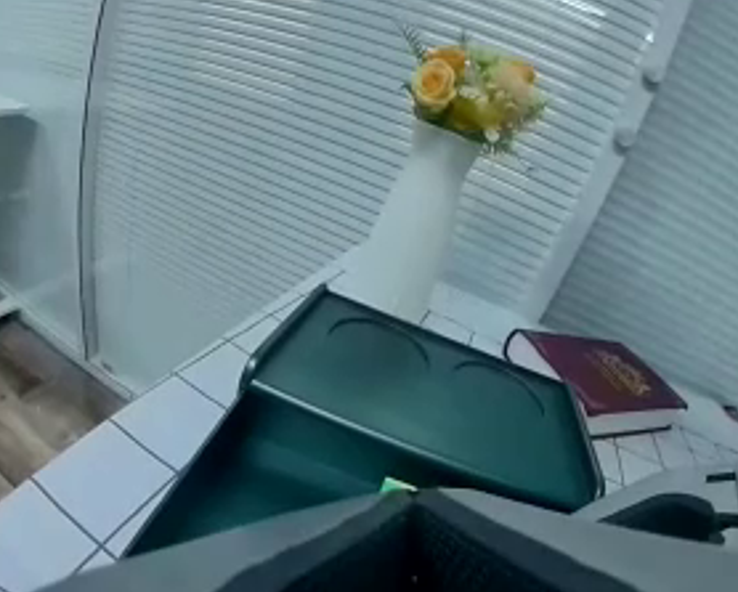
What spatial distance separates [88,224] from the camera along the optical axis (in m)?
0.968

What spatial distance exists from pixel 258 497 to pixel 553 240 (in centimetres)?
57.7

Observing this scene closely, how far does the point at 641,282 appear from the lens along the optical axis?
0.596 meters

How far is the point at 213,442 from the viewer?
0.208 meters

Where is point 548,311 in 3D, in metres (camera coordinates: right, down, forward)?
(0.317, 0.028, 0.667)

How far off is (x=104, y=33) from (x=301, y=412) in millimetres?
1025

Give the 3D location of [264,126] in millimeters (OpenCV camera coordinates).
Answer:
(-200, -319, 716)

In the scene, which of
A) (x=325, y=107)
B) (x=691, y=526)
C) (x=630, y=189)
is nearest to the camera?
(x=691, y=526)

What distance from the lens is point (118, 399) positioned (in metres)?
1.196

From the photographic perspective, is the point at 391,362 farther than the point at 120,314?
No

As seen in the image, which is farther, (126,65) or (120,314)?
(120,314)

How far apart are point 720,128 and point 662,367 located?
17.07 inches

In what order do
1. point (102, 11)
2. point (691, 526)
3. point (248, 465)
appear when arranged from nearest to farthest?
point (691, 526) < point (248, 465) < point (102, 11)

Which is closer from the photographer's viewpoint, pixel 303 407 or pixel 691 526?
pixel 691 526

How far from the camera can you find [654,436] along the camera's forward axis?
1.431 feet

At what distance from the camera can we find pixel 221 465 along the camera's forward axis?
242 millimetres

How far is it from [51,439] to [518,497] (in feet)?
4.272

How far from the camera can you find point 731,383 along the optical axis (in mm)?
589

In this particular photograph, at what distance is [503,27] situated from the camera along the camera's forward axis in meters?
0.533

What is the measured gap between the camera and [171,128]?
784mm

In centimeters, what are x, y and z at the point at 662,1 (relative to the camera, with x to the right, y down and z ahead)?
(43.3, -45.1, 43.1)

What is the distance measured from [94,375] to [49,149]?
0.717 meters

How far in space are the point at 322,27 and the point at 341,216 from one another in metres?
0.337
